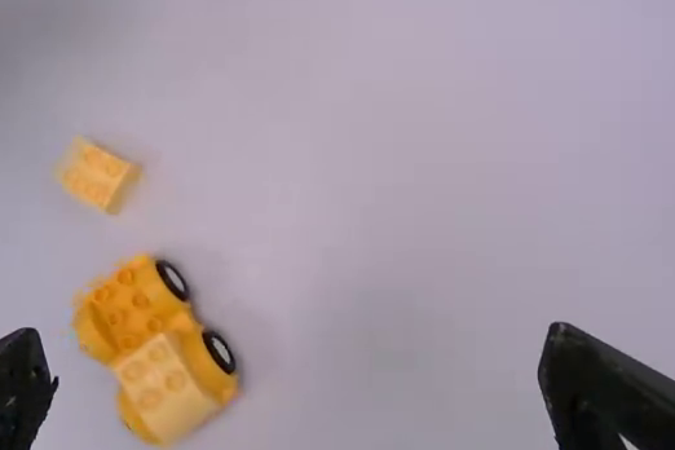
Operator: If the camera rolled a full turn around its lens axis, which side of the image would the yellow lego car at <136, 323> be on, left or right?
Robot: left
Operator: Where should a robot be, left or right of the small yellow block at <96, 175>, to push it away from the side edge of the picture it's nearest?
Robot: left
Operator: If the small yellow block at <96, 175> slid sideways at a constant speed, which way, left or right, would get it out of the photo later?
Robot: right
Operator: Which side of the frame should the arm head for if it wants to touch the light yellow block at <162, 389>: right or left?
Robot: left
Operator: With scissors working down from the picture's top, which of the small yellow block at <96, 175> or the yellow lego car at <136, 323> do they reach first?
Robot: the small yellow block
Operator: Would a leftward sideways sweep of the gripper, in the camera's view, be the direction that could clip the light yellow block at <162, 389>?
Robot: yes
